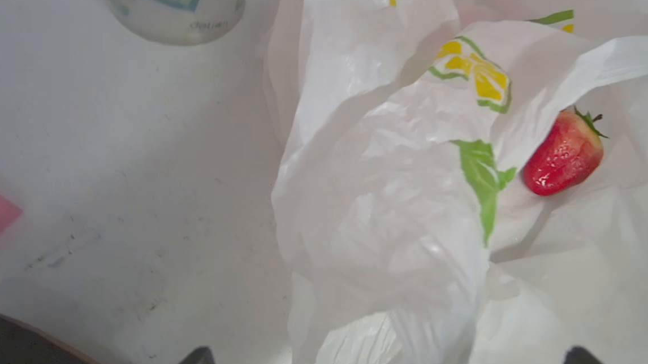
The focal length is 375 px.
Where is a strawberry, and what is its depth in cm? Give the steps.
Position in the image: (562, 156)
Endpoints: (541, 195), (588, 126)
Size in the image = √((588 - 541)² + (195 - 126)²) = 83 px
Physical size ≈ 6.6 cm
Depth = focal length · physical size / size in the image = 375 · 6.6 / 83 = 29.8 cm
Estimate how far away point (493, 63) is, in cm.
20.5
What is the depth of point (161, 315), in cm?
22.6
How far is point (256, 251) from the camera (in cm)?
25.6
